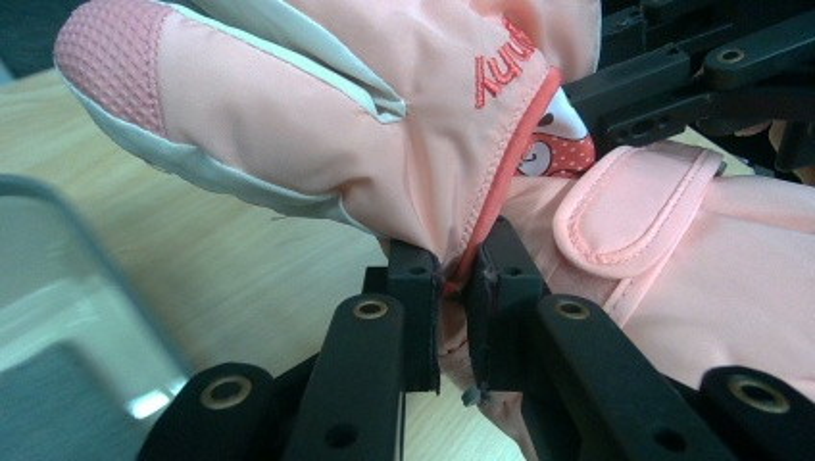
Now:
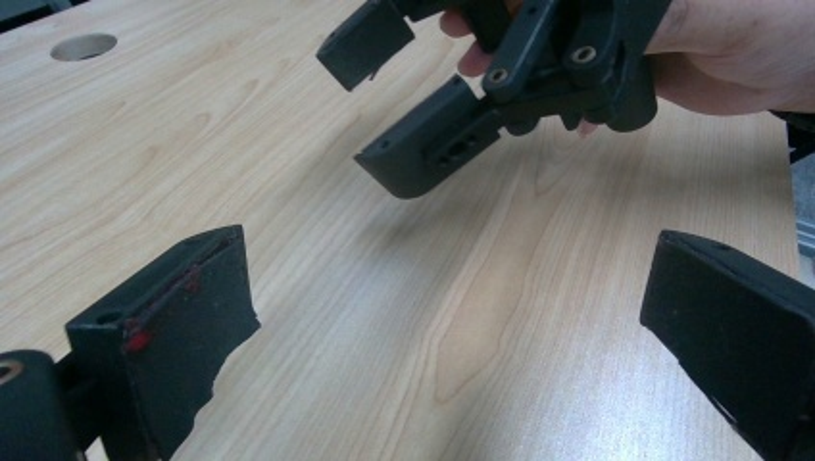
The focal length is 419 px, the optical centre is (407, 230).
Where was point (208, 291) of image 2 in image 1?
on the gripper
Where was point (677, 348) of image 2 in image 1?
on the gripper
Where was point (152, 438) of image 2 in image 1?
on the gripper
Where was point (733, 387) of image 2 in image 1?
on the gripper
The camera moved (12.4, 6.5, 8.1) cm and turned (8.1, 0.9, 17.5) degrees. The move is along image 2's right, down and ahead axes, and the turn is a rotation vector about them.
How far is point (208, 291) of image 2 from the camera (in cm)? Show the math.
Match in image 1: it moves with the camera, so can't triangulate
Depth by eye ≈ 7.6 cm
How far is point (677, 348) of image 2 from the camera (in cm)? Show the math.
Match in image 1: it moves with the camera, so can't triangulate
Depth by eye ≈ 8.4 cm
